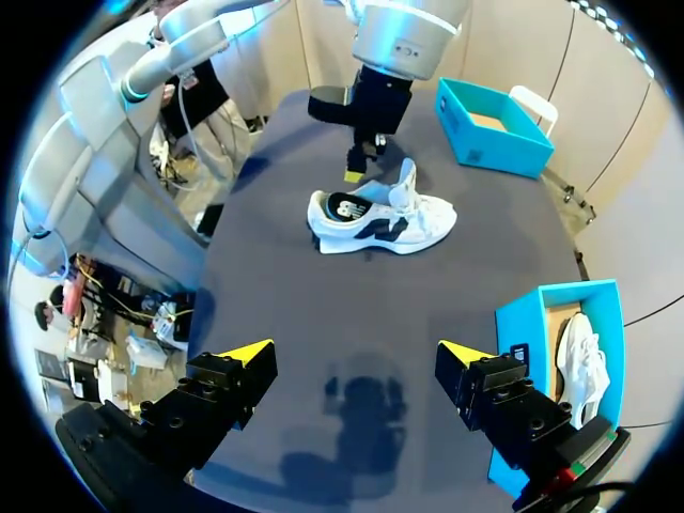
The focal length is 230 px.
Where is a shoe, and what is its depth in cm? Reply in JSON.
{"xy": [402, 221], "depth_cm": 39.1}
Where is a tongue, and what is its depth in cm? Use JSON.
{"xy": [402, 195], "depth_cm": 32.1}
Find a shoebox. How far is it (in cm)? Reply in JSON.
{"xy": [493, 134], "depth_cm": 42.6}
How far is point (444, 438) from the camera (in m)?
0.287
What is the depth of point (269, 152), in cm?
60.7
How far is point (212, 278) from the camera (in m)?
0.437
